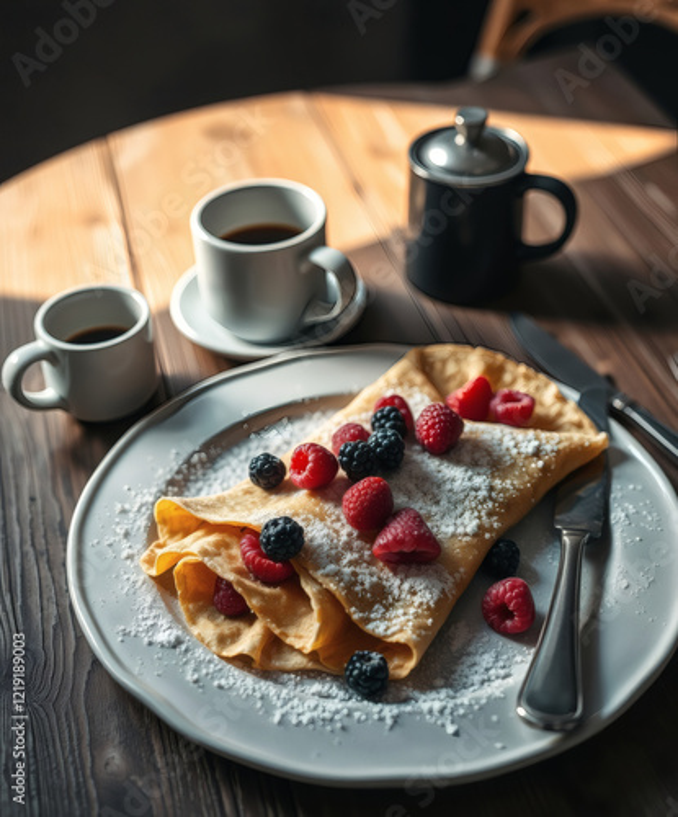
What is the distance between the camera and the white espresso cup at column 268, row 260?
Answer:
Depth: 72.9 cm.
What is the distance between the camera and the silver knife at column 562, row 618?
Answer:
Depth: 59.5 cm.
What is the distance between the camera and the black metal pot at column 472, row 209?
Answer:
Depth: 75.4 cm.
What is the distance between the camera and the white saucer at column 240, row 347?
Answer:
Depth: 75.5 cm.
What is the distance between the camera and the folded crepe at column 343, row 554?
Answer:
Depth: 62.3 cm.
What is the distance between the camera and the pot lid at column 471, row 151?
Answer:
Depth: 75.4 cm.
